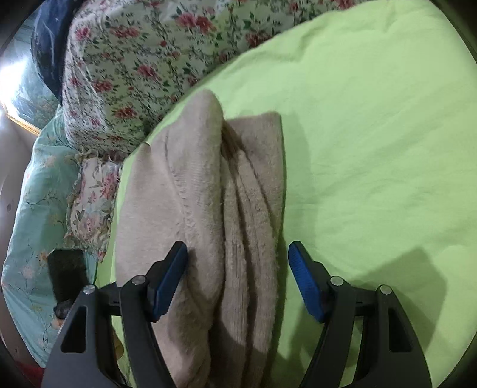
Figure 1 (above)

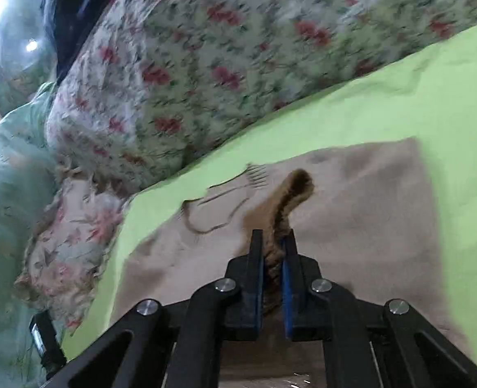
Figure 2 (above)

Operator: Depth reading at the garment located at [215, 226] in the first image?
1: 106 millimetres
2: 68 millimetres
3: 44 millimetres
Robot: 1
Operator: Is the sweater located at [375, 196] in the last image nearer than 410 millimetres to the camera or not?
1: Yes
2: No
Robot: 1
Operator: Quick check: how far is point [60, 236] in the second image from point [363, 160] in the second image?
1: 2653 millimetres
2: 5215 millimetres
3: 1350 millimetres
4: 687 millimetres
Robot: 4
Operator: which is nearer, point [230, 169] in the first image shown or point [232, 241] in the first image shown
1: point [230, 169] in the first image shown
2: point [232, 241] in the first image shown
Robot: 2
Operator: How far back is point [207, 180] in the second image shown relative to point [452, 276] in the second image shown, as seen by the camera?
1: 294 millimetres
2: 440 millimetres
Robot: 1
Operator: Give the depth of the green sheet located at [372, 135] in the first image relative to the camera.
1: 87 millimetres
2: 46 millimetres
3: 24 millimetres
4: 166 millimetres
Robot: 1
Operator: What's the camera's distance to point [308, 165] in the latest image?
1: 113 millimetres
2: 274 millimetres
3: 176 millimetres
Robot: 2
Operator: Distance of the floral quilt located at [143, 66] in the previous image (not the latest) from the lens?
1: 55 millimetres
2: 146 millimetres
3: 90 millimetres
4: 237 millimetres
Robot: 4
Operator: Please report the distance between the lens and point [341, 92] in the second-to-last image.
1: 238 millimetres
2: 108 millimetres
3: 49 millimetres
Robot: 2
